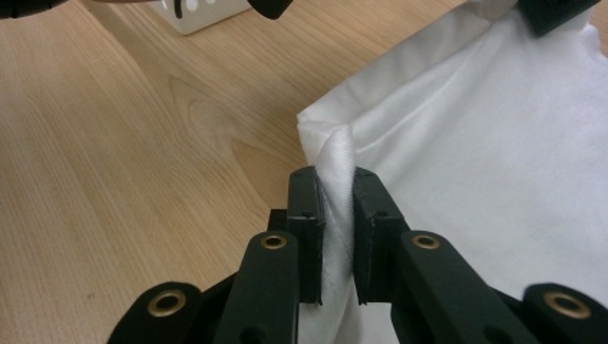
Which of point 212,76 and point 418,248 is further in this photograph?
point 212,76

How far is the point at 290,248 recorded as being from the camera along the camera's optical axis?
0.069m

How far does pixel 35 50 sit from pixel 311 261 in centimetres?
26.2

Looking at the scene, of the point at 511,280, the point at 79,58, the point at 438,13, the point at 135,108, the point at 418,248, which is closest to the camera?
the point at 418,248

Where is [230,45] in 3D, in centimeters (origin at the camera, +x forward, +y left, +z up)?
(22.5, 5.3, 9.3)

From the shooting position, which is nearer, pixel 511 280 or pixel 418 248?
pixel 418 248

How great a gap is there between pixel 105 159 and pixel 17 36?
152 mm

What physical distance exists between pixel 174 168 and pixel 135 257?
49mm

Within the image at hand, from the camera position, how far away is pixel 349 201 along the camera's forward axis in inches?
3.67

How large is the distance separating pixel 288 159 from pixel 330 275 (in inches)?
3.62

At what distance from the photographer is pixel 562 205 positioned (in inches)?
6.25

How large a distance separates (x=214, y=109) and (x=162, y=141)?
0.117ft

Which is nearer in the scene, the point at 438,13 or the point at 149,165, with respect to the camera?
the point at 149,165

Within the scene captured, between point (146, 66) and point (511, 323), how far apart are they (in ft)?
0.771

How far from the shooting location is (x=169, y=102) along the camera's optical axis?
193mm

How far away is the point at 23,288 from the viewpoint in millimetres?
132

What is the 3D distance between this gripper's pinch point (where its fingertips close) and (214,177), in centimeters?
7.6

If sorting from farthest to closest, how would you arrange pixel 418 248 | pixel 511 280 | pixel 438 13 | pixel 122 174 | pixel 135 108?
pixel 438 13, pixel 135 108, pixel 122 174, pixel 511 280, pixel 418 248

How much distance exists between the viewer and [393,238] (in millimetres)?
75

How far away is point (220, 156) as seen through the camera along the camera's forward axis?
0.560 feet

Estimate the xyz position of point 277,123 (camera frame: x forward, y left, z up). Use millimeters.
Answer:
(184, 15, 29)

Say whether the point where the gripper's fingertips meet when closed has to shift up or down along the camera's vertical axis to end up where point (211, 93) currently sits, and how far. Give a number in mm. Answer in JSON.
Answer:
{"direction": "up", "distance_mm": 58}

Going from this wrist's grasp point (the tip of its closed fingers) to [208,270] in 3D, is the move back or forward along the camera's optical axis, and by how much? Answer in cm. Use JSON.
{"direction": "forward", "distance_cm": 2.5}

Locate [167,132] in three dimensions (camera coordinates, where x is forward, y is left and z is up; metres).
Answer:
(0.179, 0.078, 0.023)

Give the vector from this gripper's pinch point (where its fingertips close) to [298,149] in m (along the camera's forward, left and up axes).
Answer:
(0.062, 0.011, 0.021)

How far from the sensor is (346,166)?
0.321 feet

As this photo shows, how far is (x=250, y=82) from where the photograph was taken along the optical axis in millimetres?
203
